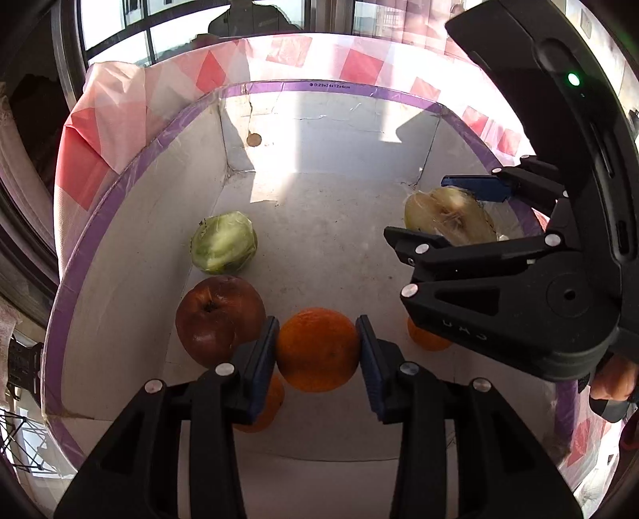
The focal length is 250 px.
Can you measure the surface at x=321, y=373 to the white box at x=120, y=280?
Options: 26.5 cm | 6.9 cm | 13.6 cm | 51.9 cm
13.6 cm

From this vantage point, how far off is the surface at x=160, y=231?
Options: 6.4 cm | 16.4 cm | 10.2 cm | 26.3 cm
16.4 cm

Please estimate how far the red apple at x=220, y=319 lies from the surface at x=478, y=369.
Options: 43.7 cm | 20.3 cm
20.3 cm

